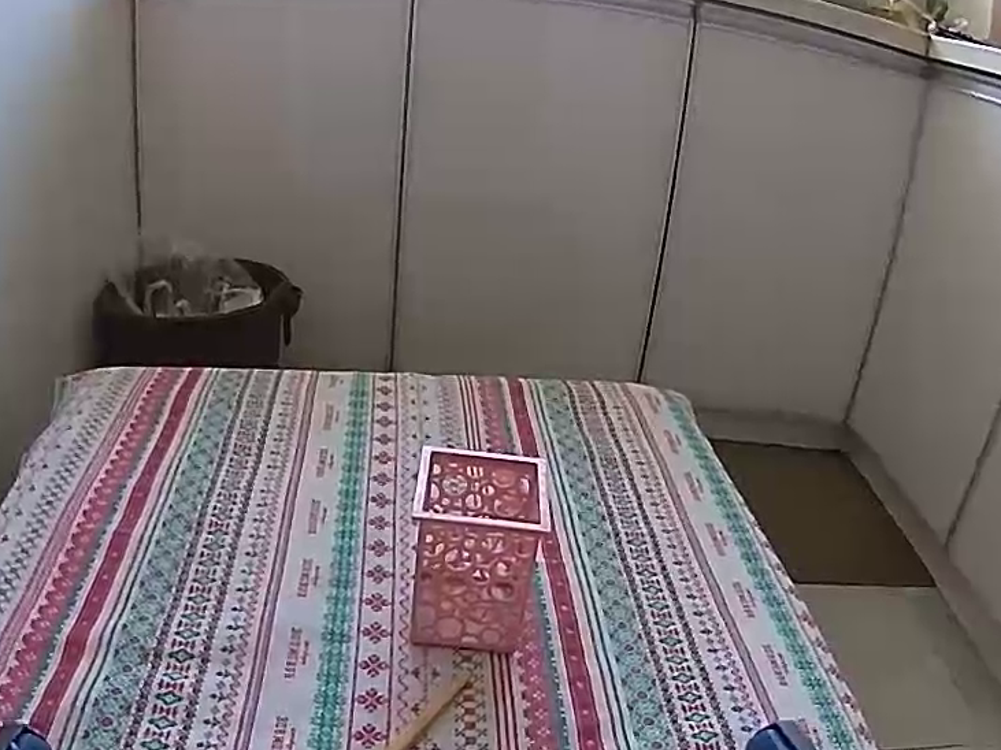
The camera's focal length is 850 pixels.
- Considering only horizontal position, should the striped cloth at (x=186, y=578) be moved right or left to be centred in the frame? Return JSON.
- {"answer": "right"}
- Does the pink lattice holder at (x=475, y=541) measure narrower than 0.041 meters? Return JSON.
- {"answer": false}
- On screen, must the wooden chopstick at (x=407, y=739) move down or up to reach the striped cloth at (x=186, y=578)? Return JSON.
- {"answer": "up"}
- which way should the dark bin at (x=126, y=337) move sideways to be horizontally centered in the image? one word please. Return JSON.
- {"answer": "right"}
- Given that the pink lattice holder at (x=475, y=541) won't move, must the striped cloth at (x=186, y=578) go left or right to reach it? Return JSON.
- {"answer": "right"}
